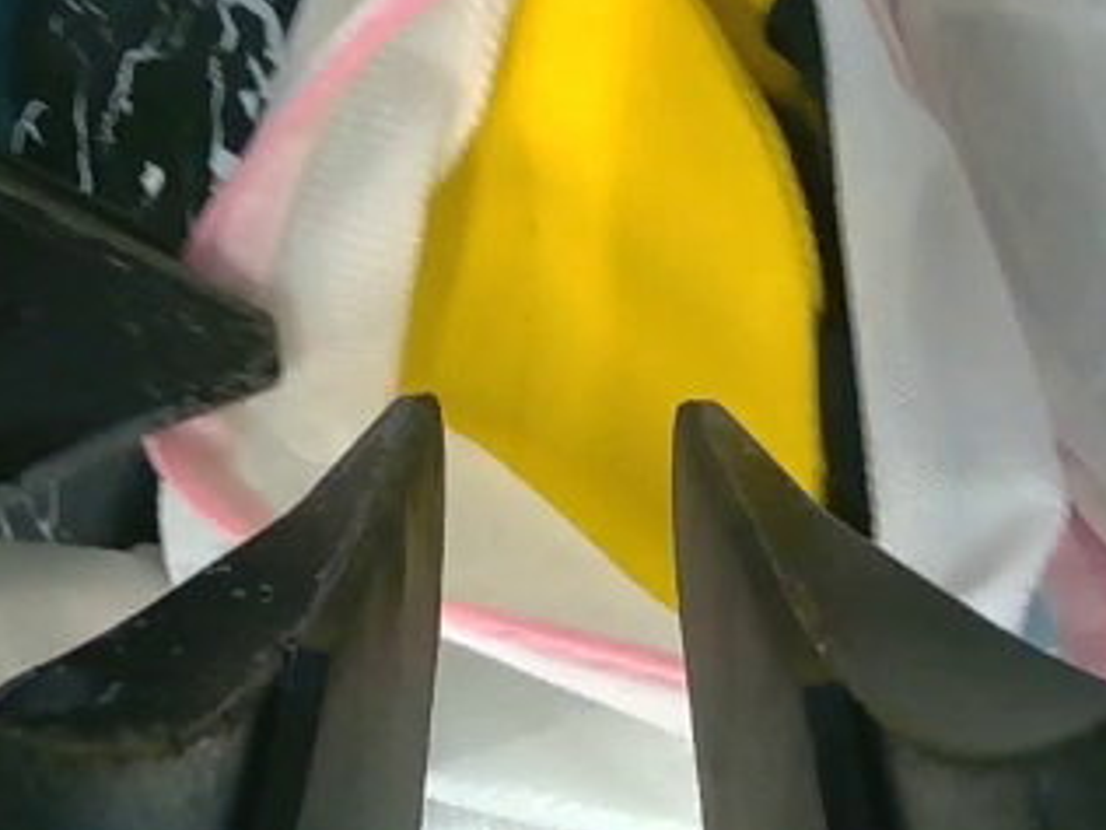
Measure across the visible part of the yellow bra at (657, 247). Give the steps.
Actual size ≈ 6.1 cm
Edges: (423, 250), (812, 246)
Size in pixels = sqrt((812 - 423)^2 + (250 - 246)^2) = 389 px
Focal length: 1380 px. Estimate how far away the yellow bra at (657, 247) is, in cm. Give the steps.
Depth = focal length * actual size / size in pixels = 1380 * 6.1 / 389 = 21.6 cm
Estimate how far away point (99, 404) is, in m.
0.20
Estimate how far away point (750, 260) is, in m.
0.20
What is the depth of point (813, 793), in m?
0.07
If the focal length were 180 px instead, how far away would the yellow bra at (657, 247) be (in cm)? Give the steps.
Depth = focal length * actual size / size in pixels = 180 * 6.1 / 389 = 2.8 cm
